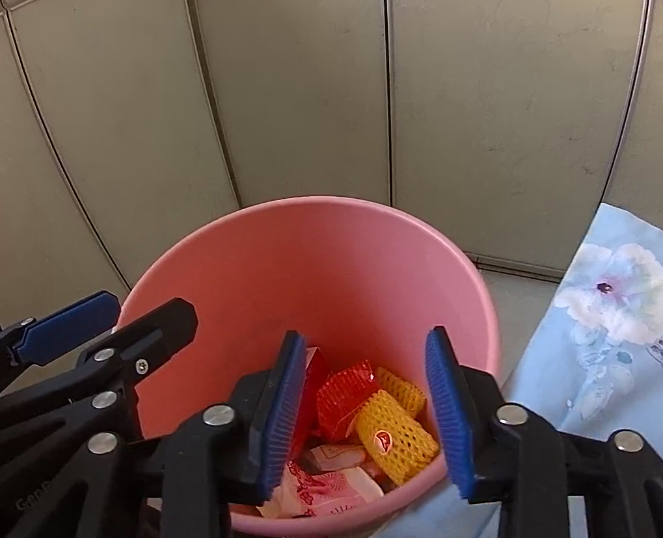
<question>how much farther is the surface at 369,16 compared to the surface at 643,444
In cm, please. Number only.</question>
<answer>46.7</answer>
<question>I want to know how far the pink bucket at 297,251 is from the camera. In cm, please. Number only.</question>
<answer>30.5</answer>
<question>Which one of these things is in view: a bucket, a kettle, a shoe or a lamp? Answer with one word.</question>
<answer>Bucket</answer>
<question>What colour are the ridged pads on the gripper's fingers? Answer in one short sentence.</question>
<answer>The ridged pads are blue.</answer>
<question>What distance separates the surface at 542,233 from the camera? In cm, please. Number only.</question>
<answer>68.4</answer>
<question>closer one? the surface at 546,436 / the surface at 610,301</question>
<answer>surface at 546,436</answer>
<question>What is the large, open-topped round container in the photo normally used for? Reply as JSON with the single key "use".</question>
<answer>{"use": "holding or carrying things"}</answer>
